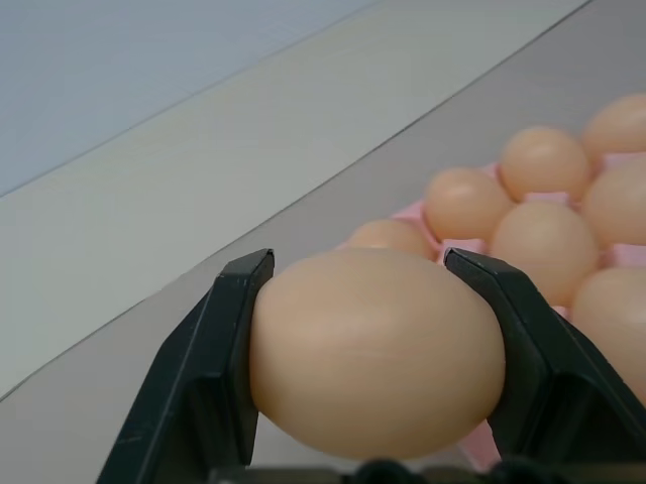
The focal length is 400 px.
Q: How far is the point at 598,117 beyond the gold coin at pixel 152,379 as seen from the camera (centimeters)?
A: I can't find the gold coin in this picture.
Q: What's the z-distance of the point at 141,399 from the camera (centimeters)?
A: 6.0cm
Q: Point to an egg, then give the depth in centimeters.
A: 375,353, 6.4cm
